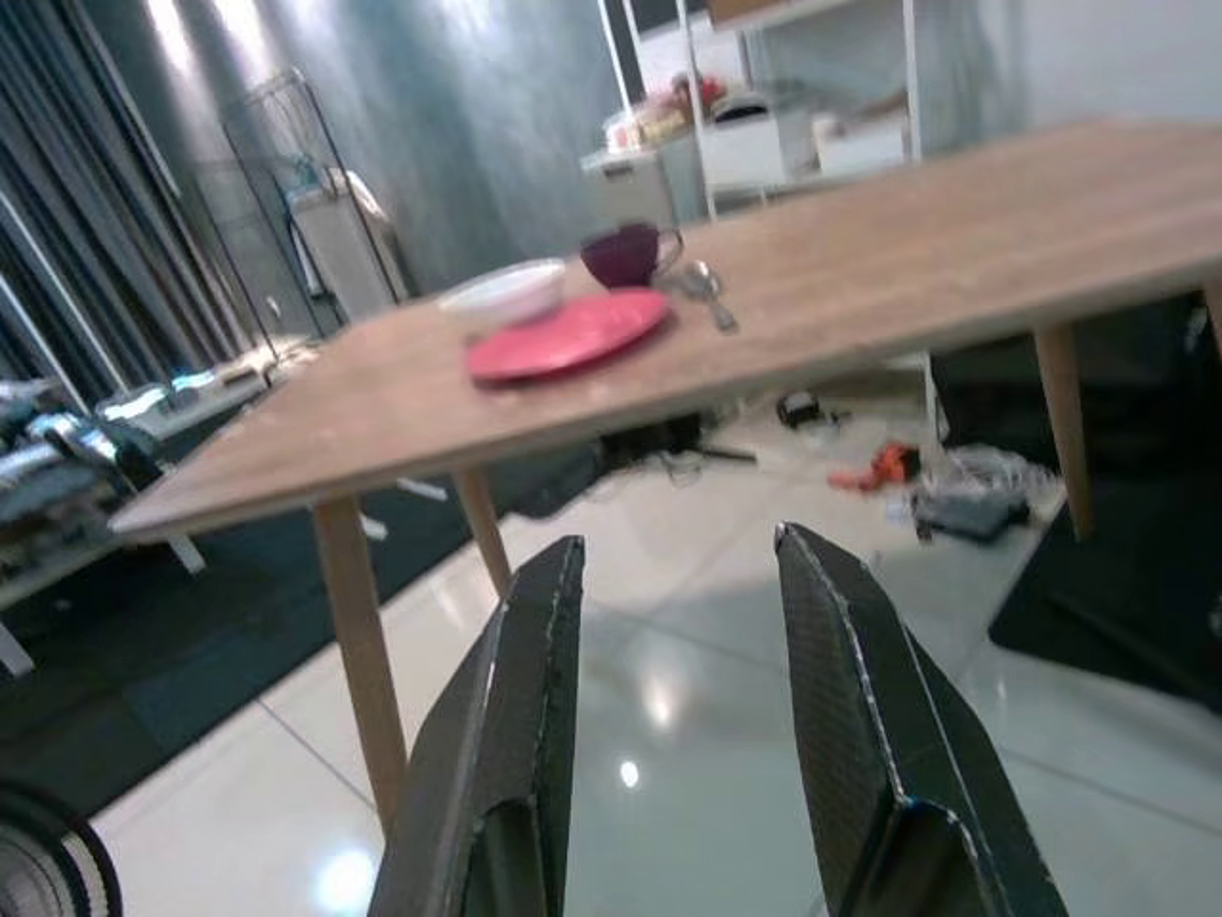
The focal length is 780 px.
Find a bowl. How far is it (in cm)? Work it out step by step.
Location: (516, 295)
Edges: (449, 316), (561, 279)
Size in the image = sqrt((561 - 449)**2 + (316 - 279)**2) = 118 px
Real size ~ 13.4 cm
Depth = focal length * real size / size in the image = 780 * 13.4 / 118 = 88.6 cm
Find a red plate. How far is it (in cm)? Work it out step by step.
Location: (592, 325)
Edges: (467, 368), (665, 302)
Size in the image = sqrt((665 - 467)**2 + (368 - 302)**2) = 209 px
Real size ~ 20.9 cm
Depth = focal length * real size / size in the image = 780 * 20.9 / 209 = 78.0 cm
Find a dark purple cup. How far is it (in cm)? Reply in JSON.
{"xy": [621, 258], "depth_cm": 84.9}
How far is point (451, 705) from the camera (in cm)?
7.8
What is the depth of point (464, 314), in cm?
86.5
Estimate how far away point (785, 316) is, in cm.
69.4
